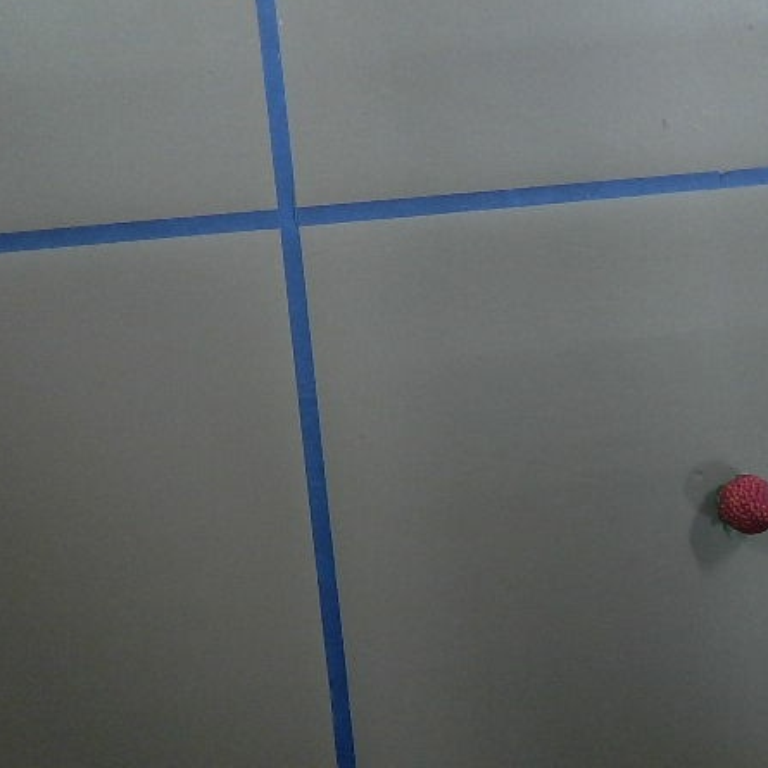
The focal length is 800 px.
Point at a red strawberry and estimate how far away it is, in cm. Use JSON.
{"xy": [751, 509], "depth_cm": 41.2}
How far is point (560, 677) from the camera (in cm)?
43.3
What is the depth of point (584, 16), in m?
0.431
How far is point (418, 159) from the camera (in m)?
0.425
